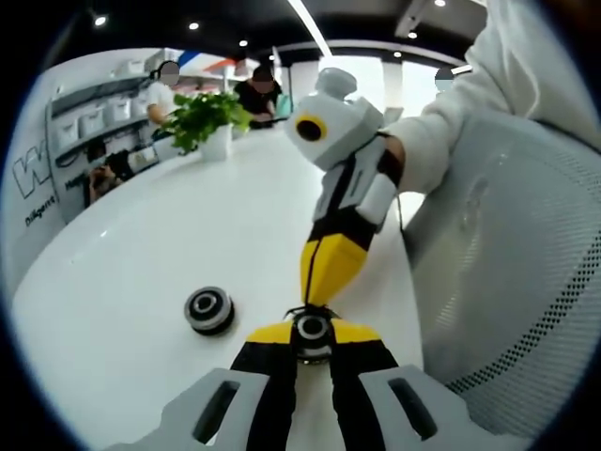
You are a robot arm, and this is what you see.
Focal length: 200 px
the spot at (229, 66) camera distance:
2418 mm.
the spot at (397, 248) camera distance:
211 mm.
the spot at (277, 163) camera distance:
533 mm.
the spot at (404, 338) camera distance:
123 mm.
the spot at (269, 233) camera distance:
249 mm.
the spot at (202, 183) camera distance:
447 mm.
